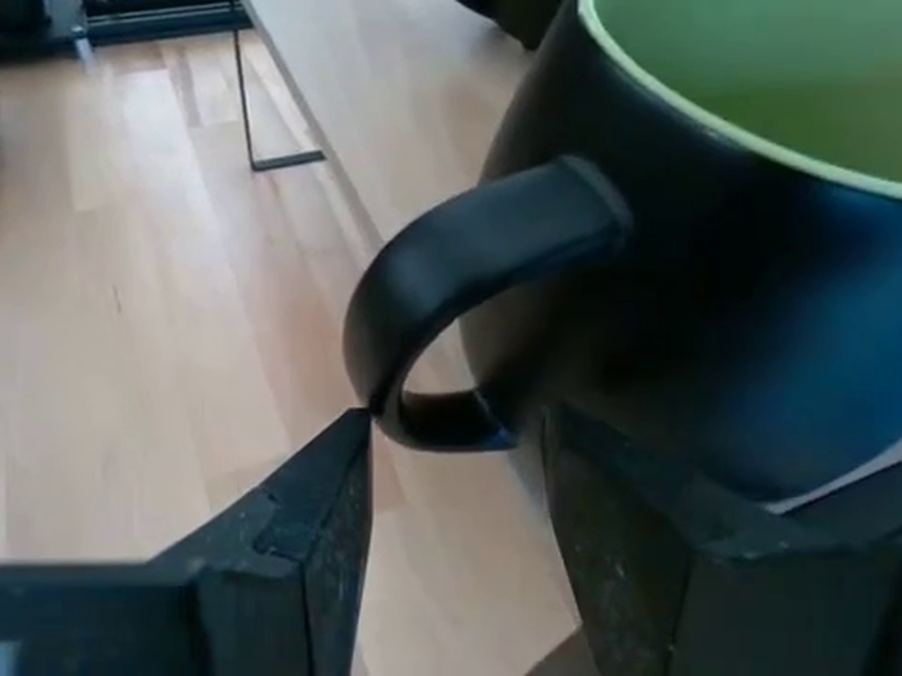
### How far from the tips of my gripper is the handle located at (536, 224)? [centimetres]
4.1

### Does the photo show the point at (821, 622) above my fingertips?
no

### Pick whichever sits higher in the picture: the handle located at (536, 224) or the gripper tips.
the handle located at (536, 224)

